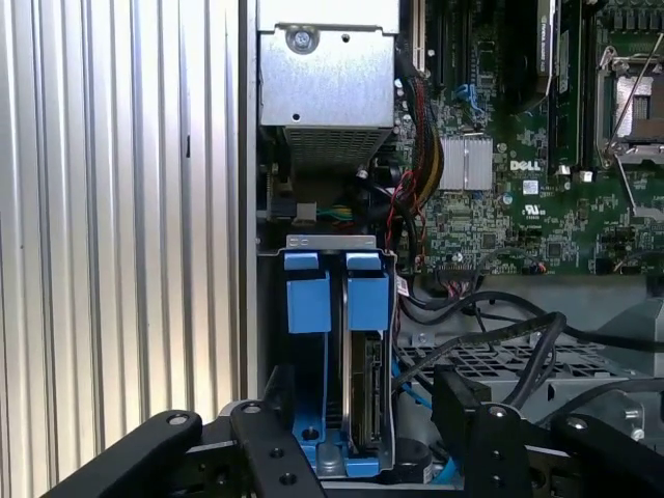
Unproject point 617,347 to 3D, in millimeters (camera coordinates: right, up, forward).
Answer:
(206, -67, 293)

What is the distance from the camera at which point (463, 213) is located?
341 mm

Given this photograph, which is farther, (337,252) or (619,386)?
(619,386)

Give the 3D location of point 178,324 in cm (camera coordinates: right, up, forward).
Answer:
(-12.9, -5.9, 34.8)

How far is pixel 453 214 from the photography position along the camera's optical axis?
341 mm

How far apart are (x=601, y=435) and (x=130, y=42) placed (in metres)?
0.402

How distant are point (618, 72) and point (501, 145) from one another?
0.119 m

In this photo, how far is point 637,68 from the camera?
1.125ft

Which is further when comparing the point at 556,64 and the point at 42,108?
the point at 42,108

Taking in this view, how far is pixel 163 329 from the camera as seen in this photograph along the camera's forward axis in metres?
0.347

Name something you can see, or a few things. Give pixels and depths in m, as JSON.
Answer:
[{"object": "disk", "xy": [368, 389], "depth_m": 0.209}]

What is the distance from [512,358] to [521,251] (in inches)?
3.48

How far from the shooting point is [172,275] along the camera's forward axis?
346 millimetres

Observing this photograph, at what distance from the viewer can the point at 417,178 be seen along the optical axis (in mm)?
276

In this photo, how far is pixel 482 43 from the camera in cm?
33.5

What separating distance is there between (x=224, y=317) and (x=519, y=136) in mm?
291

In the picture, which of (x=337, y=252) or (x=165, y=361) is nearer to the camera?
(x=337, y=252)

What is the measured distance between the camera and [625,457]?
9.2cm
